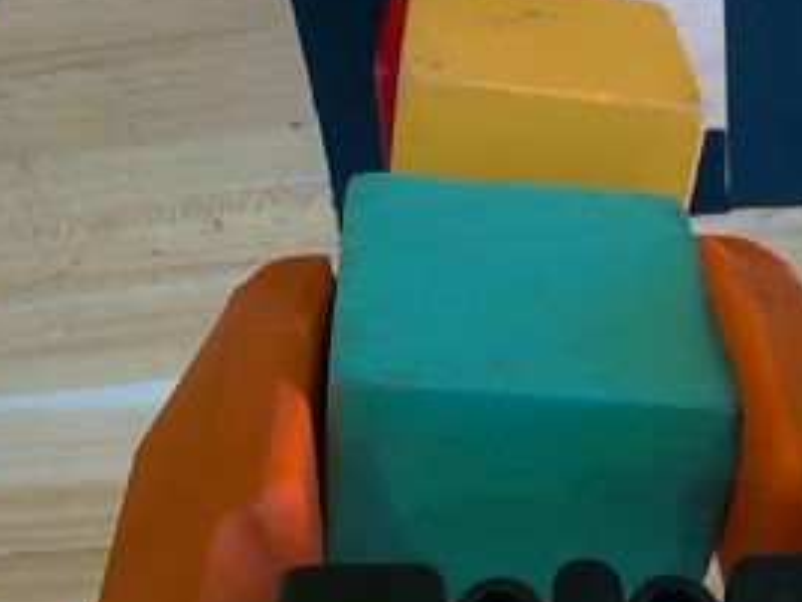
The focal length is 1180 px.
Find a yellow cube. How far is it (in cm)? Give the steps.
Pixel: (529, 84)
Opposite edges: (399, 72), (702, 103)
Size in the image = sqrt((702 - 399)^2 + (103 - 72)^2) = 305 px
Actual size: about 3.8 cm
Distance from the camera = focal length * actual size / size in the image = 1180 * 3.8 / 305 = 14.7 cm
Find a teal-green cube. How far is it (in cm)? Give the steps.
Pixel: (535, 418)
Opposite edges: (329, 377), (739, 412)
Size in the image = sqrt((739 - 329)^2 + (412 - 377)^2) = 411 px
Actual size: about 4.0 cm
Distance from the camera = focal length * actual size / size in the image = 1180 * 4.0 / 411 = 11.5 cm
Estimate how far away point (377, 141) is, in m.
0.240
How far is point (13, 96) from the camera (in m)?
0.238
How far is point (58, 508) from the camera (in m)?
0.296
